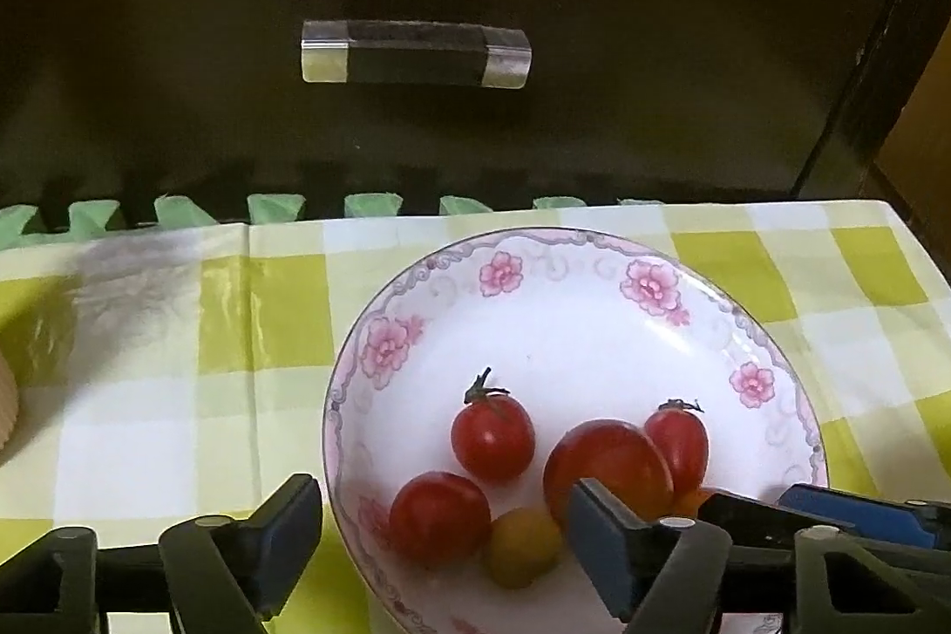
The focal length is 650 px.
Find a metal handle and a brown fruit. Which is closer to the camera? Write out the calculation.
Metal handle: at (404, 52), depth ~ 22.9 cm
Brown fruit: at (526, 541), depth ~ 18.9 cm
Comparison: 18.9 < 22.9
Closer to the camera: brown fruit
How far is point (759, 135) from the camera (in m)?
0.297
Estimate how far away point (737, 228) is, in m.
0.315
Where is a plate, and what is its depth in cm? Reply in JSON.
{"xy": [588, 323], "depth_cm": 26.1}
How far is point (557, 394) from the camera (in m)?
0.246
